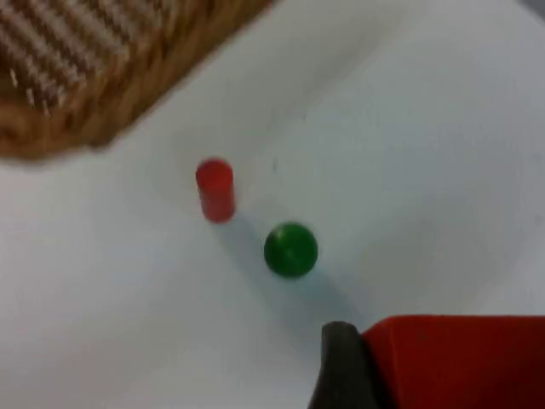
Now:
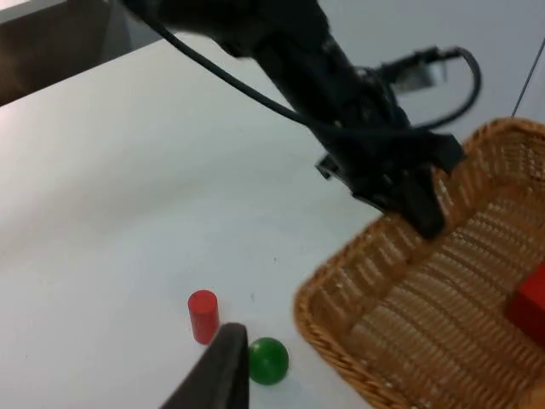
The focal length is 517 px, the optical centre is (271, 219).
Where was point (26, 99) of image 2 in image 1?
out of view
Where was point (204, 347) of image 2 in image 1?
[215, 227]
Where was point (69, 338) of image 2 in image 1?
[50, 208]
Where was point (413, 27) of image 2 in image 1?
out of view
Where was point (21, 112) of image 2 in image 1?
out of view
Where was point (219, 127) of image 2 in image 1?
out of view
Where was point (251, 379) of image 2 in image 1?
[271, 269]
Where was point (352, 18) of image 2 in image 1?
out of view
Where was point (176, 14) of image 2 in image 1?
out of view
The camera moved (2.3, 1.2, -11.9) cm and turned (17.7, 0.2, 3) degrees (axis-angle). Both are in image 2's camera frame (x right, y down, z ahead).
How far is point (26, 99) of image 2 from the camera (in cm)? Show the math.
Same point in image 1: out of view, so can't triangulate
Depth: about 83.9 cm
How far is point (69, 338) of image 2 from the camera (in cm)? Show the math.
Same point in image 1: (50, 208)
Lens distortion: small
Corrected for the turn = (50, 208) rotated by (-17.7, -0.2, -3) degrees = (42, 385)
Shift in y = 385 - 338 = 47 px
Pixels from centre = 385 - 219 = 166 px
Depth = (focal length * move down - pixels from centre * move ahead) / shift = (517 * 1.2 - 166 * (-11.9)) / 47 = (620.4 - (-1975.4)) / 47 = 2595.8 / 47 = 55.2 cm
